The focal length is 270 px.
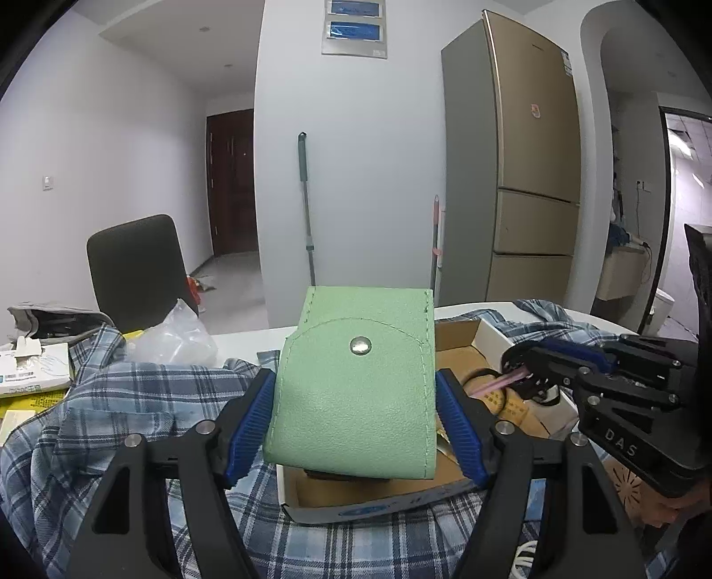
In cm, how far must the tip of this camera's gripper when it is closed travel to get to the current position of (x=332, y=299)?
4.0

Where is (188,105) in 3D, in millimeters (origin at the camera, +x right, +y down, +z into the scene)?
(-2096, -2448, 2292)

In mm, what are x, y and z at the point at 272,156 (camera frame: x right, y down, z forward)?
(-389, -672, 1112)

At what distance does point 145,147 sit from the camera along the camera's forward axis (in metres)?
1.638

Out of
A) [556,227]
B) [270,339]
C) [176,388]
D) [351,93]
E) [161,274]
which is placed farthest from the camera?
[351,93]

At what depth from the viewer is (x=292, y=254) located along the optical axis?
1.311 m

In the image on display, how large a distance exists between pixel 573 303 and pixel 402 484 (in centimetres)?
164.3

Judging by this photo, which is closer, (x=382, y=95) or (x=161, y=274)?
(x=161, y=274)

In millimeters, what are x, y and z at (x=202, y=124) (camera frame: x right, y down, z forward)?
(-2173, -2508, 2831)

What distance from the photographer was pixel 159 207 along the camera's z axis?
2086mm

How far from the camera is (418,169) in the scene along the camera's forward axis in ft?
4.066

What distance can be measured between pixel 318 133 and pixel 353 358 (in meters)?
1.287

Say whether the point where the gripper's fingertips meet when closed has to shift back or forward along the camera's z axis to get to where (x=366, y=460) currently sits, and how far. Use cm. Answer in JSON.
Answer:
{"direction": "back", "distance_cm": 3.9}

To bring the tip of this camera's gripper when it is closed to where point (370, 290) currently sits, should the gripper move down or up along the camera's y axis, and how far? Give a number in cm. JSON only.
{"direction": "up", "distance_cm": 4.0}

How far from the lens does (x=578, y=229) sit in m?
1.067

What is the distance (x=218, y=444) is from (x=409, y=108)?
147.3cm

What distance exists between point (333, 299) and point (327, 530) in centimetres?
15.5

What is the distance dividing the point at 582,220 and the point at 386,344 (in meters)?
1.582

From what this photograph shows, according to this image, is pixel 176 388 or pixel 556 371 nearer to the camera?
pixel 556 371

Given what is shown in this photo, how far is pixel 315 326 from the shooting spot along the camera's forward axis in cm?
13.1

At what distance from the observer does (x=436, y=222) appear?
1.042m

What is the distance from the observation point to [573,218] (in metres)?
0.926

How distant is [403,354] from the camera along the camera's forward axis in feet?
0.394

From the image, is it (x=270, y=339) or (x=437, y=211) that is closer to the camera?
(x=270, y=339)

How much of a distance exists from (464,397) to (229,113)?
171.22 inches

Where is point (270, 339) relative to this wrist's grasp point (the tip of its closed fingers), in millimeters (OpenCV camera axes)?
(-118, 19, 234)

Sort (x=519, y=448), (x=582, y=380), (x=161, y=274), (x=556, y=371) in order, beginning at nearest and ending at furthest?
1. (x=519, y=448)
2. (x=582, y=380)
3. (x=556, y=371)
4. (x=161, y=274)
